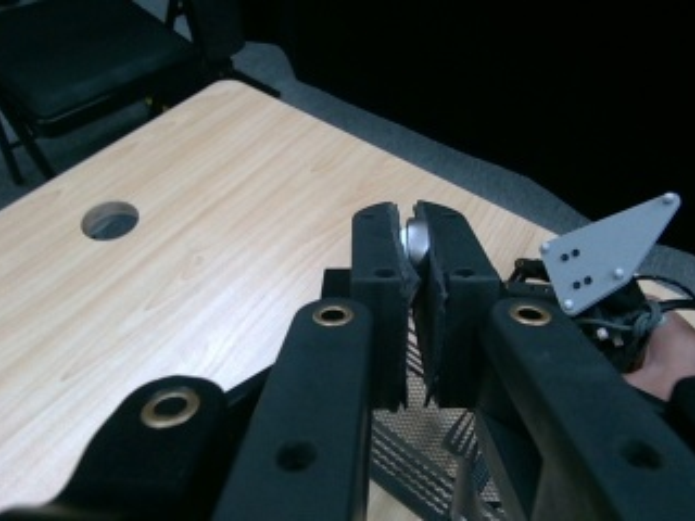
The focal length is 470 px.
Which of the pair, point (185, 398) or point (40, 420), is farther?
point (40, 420)

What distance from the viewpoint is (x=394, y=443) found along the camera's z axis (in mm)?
335

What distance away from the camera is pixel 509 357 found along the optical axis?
6.9cm

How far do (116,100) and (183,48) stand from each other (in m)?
0.192

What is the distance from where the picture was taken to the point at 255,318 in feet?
1.293

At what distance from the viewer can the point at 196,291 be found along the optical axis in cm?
40.7

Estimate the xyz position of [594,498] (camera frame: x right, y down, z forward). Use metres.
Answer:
(0.025, 0.025, 0.047)

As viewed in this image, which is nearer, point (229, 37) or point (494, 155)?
point (494, 155)

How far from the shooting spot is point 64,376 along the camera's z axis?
0.356m

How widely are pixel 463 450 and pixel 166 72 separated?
1.034 m

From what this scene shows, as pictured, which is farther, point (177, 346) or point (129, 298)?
point (129, 298)

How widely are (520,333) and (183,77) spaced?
118.6cm

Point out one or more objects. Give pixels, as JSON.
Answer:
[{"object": "caddy mesh", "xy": [415, 461]}]

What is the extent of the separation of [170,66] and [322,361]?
3.790 feet

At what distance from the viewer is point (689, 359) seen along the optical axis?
0.276 m

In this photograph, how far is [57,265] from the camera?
1.365ft

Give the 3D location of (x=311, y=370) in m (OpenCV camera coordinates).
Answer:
(-0.005, 0.015, 0.064)

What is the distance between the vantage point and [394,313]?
0.085m
